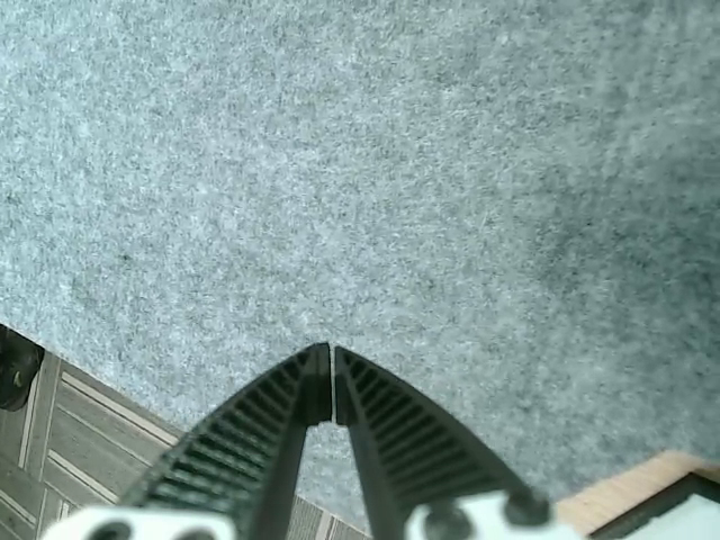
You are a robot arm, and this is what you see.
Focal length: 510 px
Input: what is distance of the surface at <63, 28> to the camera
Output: 11.7 inches
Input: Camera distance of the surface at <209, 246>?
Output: 10.3 inches
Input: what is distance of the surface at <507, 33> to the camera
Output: 7.6 inches
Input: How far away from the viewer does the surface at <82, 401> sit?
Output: 50.3 inches
